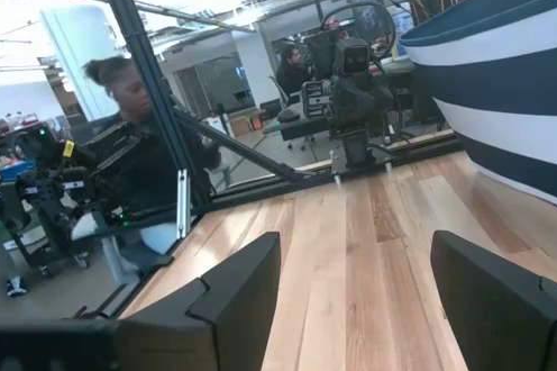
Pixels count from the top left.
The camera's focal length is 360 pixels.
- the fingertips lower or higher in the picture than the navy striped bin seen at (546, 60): lower
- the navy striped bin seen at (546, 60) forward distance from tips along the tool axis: 8.7 inches
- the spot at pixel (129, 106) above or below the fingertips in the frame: above
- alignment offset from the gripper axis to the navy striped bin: 6.9 inches right / 1.8 inches up
